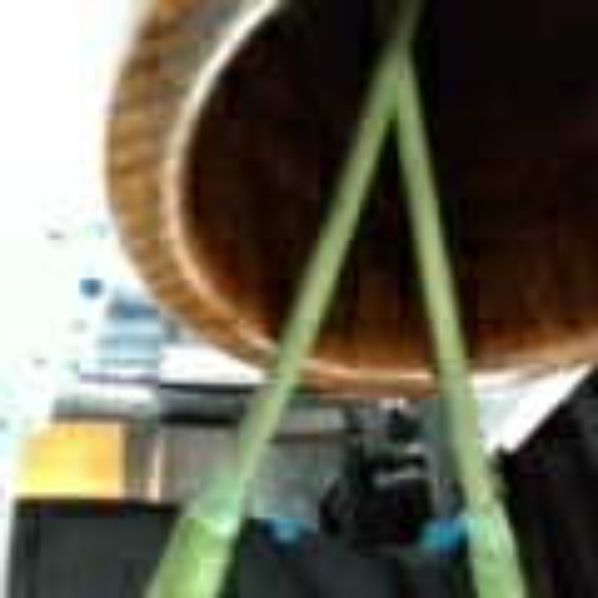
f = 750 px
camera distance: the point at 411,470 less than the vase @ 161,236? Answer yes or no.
No
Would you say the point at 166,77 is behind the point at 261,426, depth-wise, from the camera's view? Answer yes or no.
No
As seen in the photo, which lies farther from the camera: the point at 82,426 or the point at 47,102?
The point at 82,426
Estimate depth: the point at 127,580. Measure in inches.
Around 38.0 inches
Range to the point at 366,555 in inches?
Around 43.4 inches
